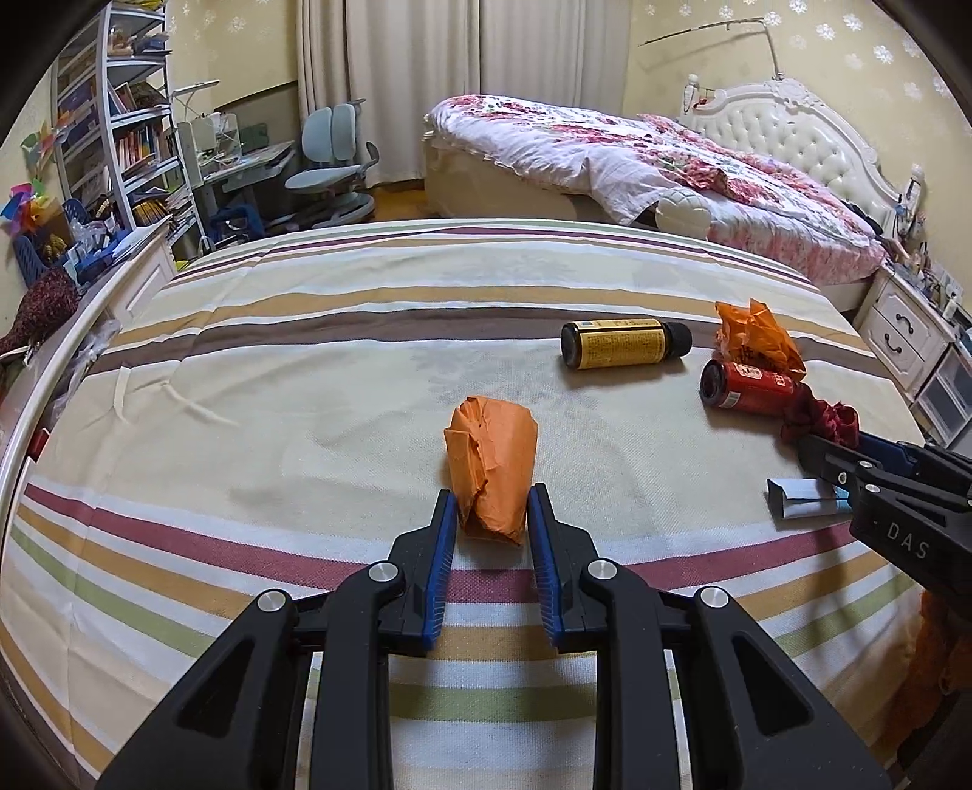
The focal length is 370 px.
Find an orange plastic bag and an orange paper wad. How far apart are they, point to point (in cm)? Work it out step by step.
Orange plastic bag: pixel (751, 335), depth ≈ 15.8 cm
Orange paper wad: pixel (491, 437), depth ≈ 12.6 cm
Difference across the image ≈ 14.4 cm
Depth difference = 15.8 - 12.6 = 3.2 cm
Distance = √(difference across the image² + depth difference²) = √(14.4² + 3.2²) = 14.8 cm
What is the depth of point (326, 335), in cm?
20.3
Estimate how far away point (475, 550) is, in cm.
12.3
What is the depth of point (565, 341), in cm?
17.8
